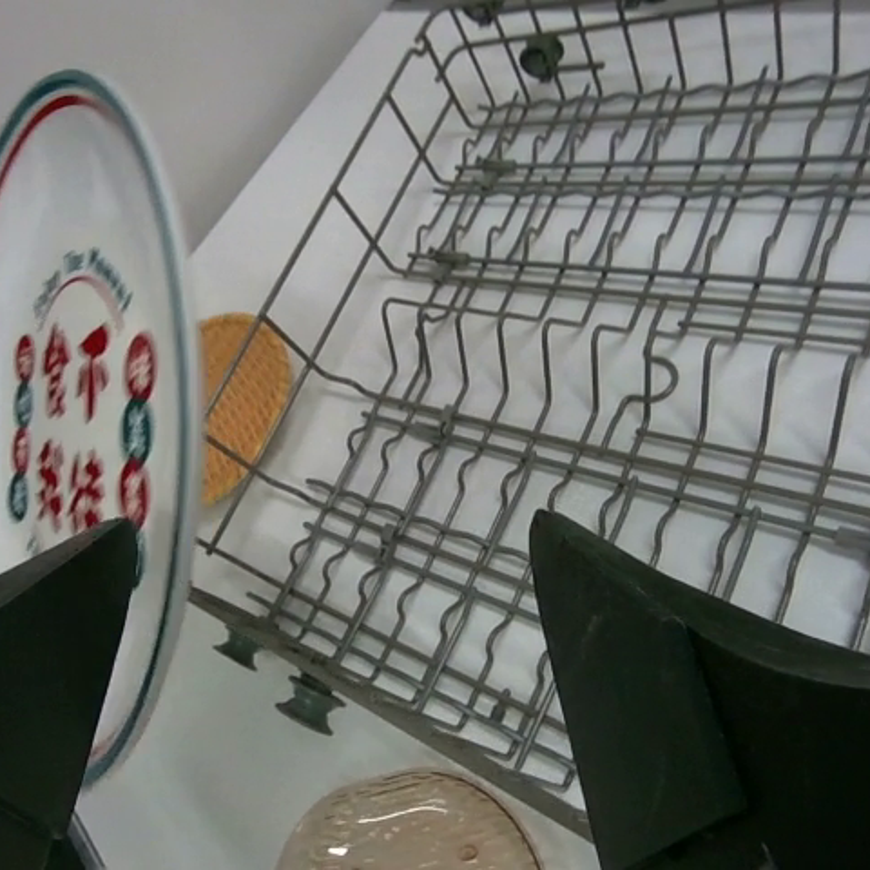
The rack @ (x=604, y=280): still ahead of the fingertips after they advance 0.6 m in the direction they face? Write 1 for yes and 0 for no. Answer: 0
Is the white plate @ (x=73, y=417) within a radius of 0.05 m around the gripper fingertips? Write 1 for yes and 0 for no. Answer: 0
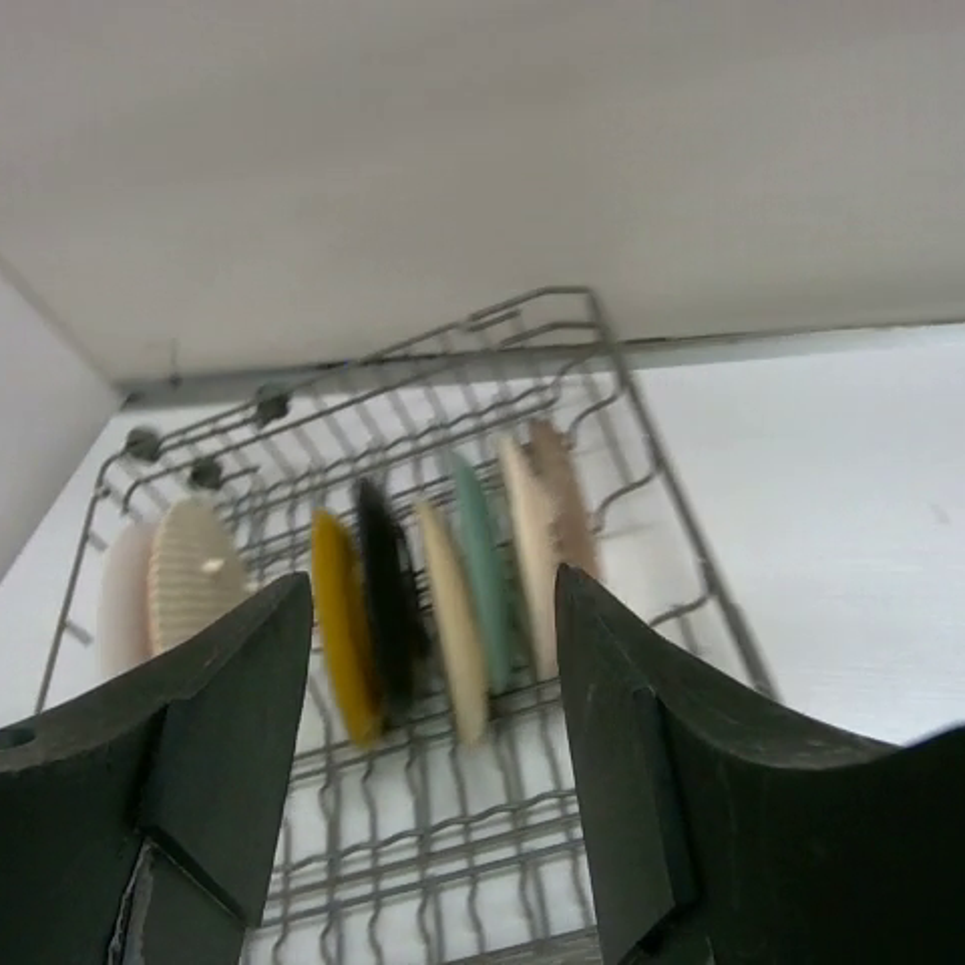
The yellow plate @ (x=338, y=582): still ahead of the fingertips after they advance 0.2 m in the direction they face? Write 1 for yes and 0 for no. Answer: 0
